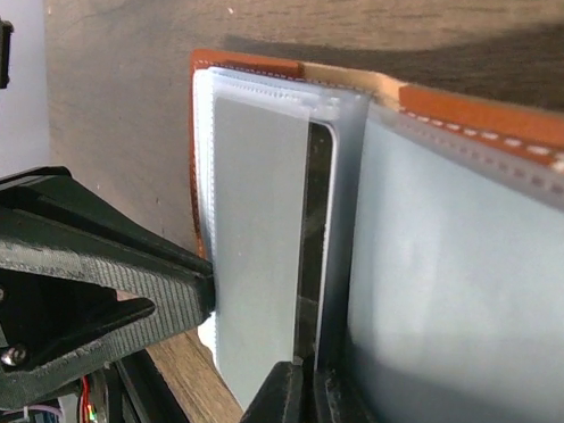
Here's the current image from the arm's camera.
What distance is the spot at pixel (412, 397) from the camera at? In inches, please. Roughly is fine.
about 3 inches
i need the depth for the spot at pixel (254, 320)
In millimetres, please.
about 111 millimetres
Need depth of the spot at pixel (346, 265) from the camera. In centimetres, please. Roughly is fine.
about 8 centimetres
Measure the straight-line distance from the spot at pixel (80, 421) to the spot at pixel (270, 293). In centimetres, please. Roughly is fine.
about 35 centimetres
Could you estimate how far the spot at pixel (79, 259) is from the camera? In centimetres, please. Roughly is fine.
about 13 centimetres
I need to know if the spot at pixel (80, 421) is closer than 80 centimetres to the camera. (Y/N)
Y
